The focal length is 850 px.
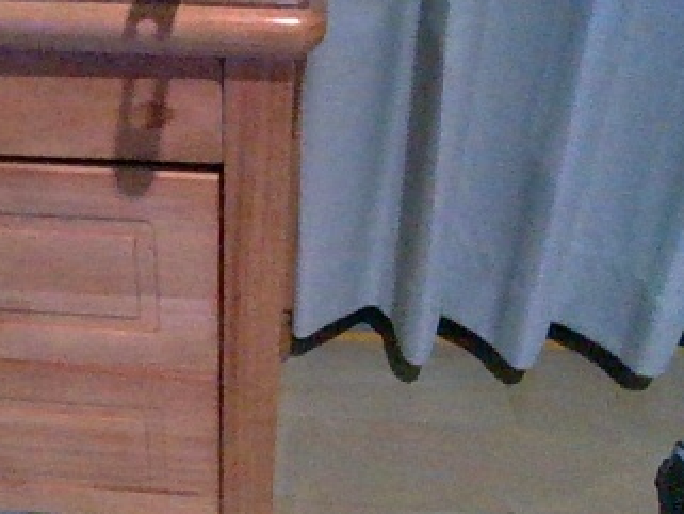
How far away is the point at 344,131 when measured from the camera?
2.918 feet

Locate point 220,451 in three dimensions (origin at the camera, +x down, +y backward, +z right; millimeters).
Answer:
(139, -597, -87)

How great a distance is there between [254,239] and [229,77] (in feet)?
0.319

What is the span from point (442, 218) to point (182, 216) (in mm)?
464

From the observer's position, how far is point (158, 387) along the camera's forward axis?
56.2cm

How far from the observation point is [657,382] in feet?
3.484

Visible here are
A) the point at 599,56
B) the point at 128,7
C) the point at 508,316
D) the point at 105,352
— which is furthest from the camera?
the point at 508,316

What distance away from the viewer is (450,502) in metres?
0.845

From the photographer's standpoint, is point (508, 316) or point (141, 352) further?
point (508, 316)

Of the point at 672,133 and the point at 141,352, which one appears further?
the point at 672,133

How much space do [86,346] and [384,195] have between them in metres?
0.465

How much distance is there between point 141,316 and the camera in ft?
1.739

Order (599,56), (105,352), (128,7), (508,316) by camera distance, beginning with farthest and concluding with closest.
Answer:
(508,316) → (599,56) → (105,352) → (128,7)

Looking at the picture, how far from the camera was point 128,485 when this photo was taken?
609 mm

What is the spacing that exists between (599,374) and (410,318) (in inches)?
10.08

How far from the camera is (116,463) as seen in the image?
0.596 m

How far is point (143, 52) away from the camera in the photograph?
432mm

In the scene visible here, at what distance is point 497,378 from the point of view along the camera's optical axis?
104.5 cm

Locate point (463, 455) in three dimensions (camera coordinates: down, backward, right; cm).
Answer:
(20.9, -90.7, 12.6)

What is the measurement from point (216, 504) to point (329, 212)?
40.5cm

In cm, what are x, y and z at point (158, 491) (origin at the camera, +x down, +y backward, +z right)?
(17.4, -61.4, -13.6)

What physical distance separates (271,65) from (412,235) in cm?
51.2

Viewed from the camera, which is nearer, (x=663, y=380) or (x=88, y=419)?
(x=88, y=419)
